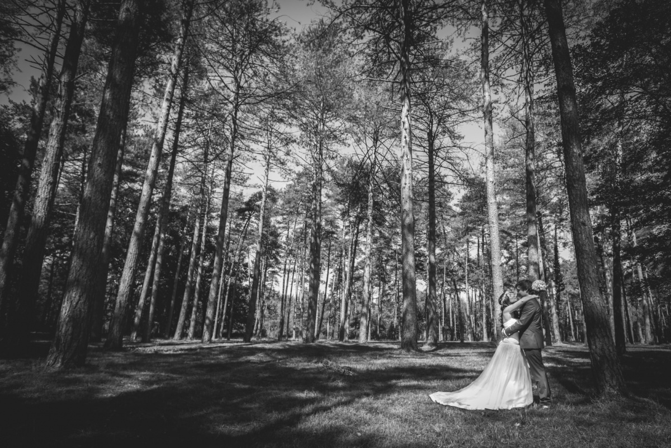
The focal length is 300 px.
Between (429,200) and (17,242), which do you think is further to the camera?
(429,200)

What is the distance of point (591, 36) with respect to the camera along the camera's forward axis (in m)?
8.89

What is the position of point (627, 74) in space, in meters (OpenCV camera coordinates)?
(8.68, -4.43, 8.83)

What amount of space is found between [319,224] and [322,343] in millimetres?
7485

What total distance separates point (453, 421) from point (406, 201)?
7581 millimetres

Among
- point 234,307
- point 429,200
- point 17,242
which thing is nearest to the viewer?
point 17,242

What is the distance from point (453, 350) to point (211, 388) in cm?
1111

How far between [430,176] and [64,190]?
1023 inches

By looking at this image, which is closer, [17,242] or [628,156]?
[17,242]

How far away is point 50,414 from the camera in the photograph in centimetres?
345

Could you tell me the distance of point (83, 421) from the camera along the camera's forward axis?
332 centimetres

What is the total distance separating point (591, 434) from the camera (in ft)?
11.2

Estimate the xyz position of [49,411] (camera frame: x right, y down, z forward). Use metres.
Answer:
(-3.41, 2.23, 3.55)

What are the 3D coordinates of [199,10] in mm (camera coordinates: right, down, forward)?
(-5620, -8818, 12312)

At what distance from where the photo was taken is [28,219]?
70.1 feet

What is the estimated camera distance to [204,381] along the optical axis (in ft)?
18.8

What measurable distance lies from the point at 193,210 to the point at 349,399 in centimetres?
2626

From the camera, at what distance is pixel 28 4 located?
7746mm

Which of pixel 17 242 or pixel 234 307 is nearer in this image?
pixel 17 242

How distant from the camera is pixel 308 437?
3234 millimetres

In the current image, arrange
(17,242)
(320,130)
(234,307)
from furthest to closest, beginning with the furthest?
(234,307) → (320,130) → (17,242)

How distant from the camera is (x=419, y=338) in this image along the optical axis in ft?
107

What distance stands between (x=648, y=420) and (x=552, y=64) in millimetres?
11623
